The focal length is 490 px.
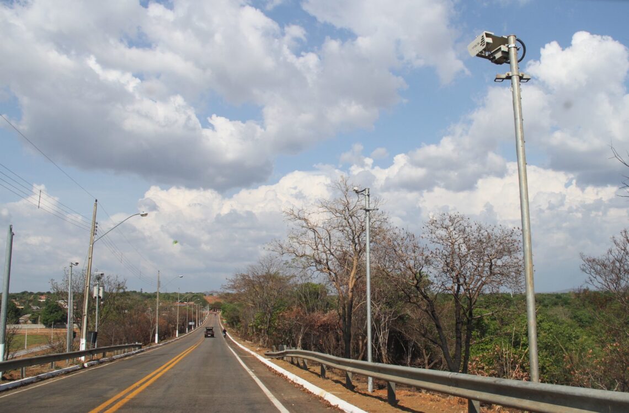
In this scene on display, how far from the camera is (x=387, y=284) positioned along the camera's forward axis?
87.0ft

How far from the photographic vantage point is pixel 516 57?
25.5 feet

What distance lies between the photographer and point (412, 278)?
2394 centimetres

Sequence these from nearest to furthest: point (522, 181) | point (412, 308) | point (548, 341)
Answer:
point (522, 181), point (412, 308), point (548, 341)

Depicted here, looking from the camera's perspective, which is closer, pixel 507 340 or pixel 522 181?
pixel 522 181

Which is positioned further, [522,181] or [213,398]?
[213,398]

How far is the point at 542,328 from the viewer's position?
153 ft

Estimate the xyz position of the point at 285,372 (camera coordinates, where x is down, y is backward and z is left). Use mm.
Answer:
(6008, -17734, 1048)

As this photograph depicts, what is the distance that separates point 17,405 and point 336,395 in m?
6.96

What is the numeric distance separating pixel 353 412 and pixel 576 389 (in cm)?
483

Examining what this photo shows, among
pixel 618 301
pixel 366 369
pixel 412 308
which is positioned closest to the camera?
pixel 366 369

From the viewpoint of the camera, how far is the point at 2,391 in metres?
13.5

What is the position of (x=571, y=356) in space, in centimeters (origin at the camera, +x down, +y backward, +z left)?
(1019, -3328, -1744)

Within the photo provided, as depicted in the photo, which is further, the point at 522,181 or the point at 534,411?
the point at 522,181

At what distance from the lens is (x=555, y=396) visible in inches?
210

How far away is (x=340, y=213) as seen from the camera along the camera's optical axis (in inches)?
1141

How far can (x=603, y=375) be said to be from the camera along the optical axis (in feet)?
74.9

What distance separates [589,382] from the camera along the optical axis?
22.9 m

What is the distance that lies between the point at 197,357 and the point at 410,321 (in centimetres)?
1653

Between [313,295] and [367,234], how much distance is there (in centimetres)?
3706

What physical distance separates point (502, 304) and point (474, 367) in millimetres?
7982

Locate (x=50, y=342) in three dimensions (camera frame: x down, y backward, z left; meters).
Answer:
(10.20, -36.69, 19.76)

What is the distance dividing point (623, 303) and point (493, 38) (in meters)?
18.4
